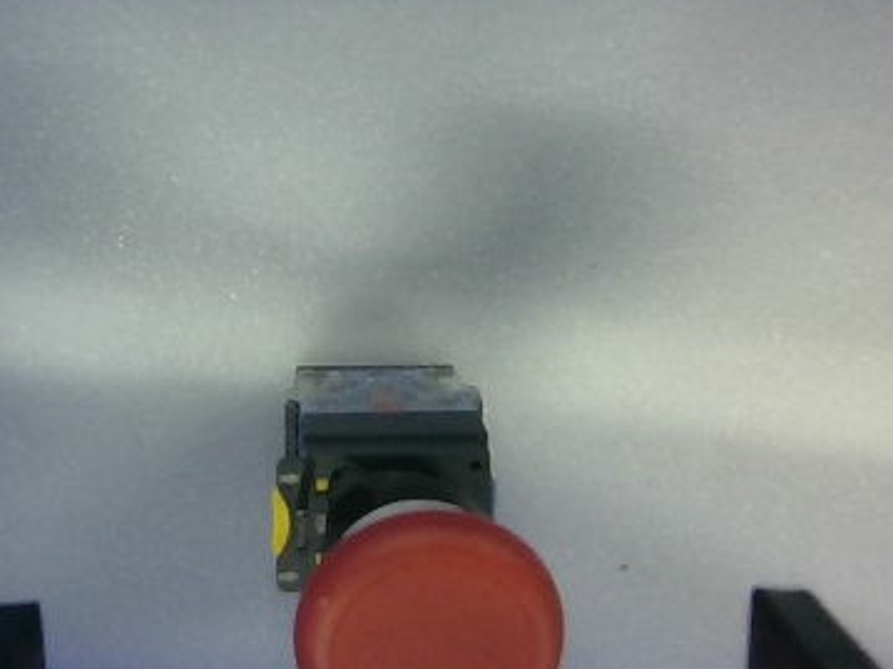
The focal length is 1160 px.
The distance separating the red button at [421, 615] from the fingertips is 0.5 cm.
